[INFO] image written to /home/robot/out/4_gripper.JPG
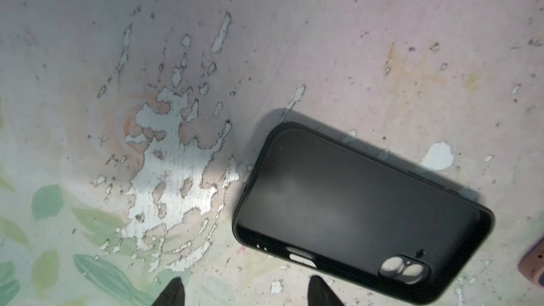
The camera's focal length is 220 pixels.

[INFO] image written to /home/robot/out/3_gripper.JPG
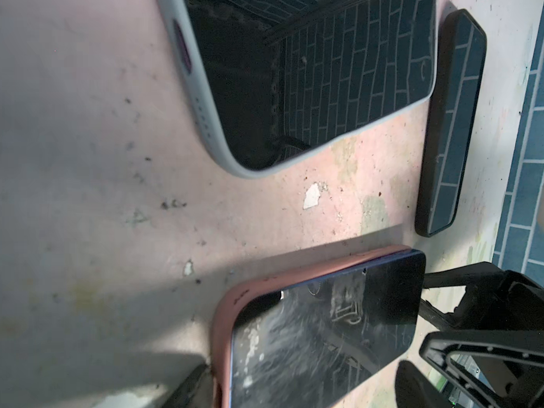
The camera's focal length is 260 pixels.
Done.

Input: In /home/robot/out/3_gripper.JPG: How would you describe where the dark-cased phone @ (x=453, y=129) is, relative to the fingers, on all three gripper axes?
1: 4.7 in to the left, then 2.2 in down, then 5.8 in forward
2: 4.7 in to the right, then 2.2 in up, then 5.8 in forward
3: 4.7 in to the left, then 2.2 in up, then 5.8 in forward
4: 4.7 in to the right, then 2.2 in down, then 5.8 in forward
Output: 2
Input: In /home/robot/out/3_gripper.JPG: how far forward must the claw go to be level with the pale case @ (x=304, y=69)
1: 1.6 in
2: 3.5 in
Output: 1
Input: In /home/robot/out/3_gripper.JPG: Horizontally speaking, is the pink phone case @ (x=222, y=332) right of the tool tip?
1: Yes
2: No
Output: 2
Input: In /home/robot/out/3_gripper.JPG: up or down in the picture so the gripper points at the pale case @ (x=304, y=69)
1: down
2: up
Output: 2
